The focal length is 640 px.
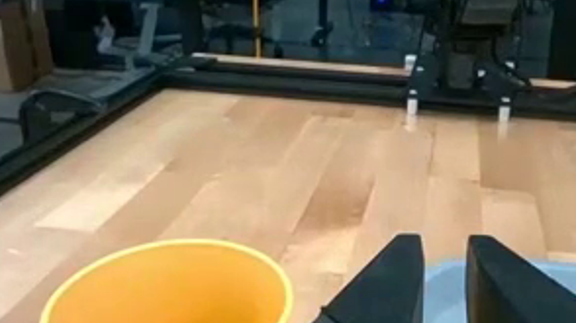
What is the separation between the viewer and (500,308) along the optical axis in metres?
0.077

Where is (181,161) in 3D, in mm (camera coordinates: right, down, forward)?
(-96, 0, 611)

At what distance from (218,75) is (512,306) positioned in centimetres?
76.8

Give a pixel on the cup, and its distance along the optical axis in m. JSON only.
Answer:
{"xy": [169, 310], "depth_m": 0.257}

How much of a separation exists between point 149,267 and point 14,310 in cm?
19.1

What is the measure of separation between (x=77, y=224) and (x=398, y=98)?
0.403 m

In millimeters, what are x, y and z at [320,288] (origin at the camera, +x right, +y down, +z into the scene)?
(22, 83, 415)

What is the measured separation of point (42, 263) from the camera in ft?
1.470

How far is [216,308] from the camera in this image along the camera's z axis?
0.257m

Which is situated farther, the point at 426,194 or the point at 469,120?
the point at 469,120

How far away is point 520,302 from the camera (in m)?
0.075

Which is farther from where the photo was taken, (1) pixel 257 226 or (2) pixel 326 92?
(2) pixel 326 92

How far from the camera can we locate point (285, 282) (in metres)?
0.227

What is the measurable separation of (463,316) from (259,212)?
19.3 centimetres

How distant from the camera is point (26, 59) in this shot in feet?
9.964

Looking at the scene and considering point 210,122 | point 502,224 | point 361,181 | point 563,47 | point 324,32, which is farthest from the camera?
point 324,32

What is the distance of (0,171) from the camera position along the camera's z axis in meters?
0.549

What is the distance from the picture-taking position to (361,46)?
341.2 cm
